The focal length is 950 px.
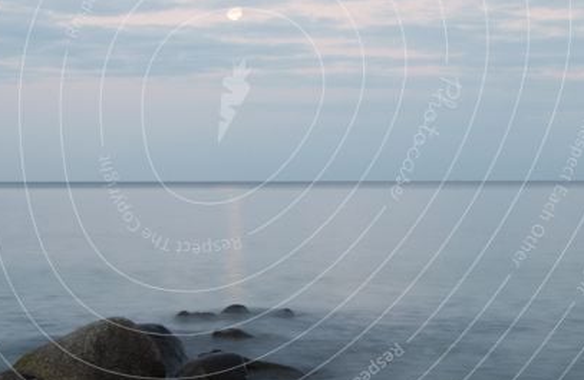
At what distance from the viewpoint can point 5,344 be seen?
78.6ft

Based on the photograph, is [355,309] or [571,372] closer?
[571,372]

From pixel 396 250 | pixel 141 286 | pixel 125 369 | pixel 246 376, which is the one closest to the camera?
pixel 125 369

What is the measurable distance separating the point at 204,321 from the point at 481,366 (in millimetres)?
8146

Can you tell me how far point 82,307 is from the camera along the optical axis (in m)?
30.7

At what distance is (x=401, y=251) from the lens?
5057 cm

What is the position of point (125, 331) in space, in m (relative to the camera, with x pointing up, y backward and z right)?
(-2.40, -15.96, -2.81)

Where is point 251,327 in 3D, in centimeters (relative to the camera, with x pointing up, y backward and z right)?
(-380, -2634, -112)

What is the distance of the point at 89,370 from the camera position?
15.3 meters

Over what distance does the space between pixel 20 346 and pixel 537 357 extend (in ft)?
42.0

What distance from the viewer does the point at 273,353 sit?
22592 millimetres

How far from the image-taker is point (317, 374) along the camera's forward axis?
20.9 meters

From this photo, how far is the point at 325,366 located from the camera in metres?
21.8

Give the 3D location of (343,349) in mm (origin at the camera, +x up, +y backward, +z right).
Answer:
(-3971, -24025, 1274)

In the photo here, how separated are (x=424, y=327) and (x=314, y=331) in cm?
347

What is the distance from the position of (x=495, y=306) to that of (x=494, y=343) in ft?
21.9

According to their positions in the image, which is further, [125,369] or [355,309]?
[355,309]

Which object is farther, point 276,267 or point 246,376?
point 276,267

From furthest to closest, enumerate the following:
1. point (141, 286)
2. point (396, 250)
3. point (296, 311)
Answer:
point (396, 250), point (141, 286), point (296, 311)

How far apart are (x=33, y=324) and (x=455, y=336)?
11.9 metres

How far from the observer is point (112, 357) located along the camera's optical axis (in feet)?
51.5

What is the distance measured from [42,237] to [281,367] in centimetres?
4291

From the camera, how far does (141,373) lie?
1583cm
